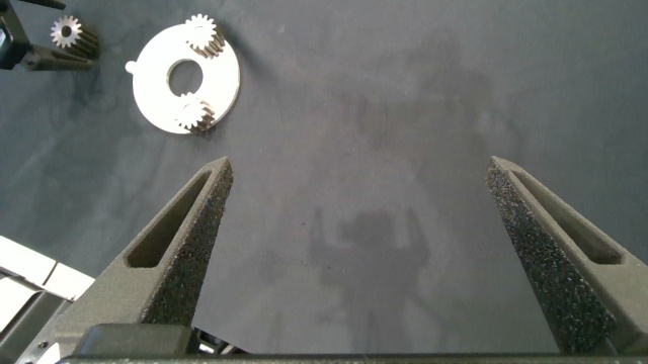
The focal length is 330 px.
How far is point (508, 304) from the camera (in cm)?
35.3
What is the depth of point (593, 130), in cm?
35.2
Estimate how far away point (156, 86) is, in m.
0.406
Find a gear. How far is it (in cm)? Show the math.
Location: (206, 40)
Opposite edges: (188, 45), (216, 29)
Apparent span = √((216 − 188)² + (45 − 29)²) = 32 px
Actual span ≈ 3.9 cm
Depth = focal length × actual span ÷ apparent span = 330 × 3.9 ÷ 32 = 40.2 cm
